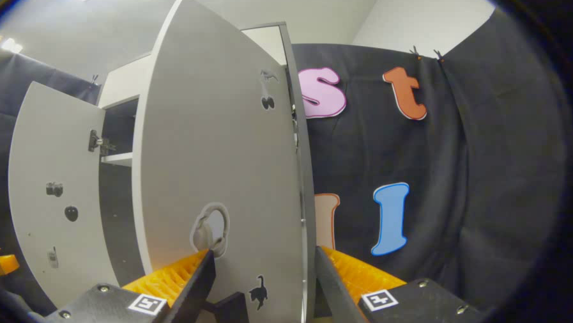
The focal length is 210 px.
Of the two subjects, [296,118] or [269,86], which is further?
[296,118]

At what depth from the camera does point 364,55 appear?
701mm

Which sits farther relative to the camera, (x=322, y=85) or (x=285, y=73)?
(x=322, y=85)

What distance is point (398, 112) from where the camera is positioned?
25.98 inches

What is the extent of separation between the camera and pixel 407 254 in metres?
0.605

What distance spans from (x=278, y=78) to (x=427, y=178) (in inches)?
26.40

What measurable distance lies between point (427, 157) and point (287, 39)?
0.660 meters

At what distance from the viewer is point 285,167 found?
11.50 inches

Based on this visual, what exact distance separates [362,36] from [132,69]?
179.7 centimetres

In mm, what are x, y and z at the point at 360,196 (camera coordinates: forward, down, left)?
(642, 131, -256)

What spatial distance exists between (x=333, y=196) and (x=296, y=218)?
37.7 centimetres

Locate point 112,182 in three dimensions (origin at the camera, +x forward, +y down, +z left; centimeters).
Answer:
(38.5, 6.4, 46.7)

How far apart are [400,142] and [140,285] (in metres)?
0.782

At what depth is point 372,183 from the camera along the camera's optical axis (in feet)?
2.109

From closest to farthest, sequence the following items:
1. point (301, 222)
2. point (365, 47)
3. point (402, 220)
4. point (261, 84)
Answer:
1. point (261, 84)
2. point (301, 222)
3. point (402, 220)
4. point (365, 47)

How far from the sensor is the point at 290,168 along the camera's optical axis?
30.6cm

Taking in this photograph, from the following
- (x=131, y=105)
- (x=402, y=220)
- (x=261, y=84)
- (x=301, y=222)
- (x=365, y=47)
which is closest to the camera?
(x=261, y=84)

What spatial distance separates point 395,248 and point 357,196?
292 mm

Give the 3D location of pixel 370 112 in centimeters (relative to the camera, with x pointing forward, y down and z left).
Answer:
(66.7, -20.2, -31.3)

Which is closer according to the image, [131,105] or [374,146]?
[131,105]

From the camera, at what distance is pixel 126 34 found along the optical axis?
759 mm

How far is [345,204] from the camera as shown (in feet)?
2.107

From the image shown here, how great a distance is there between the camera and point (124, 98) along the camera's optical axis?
33.8cm
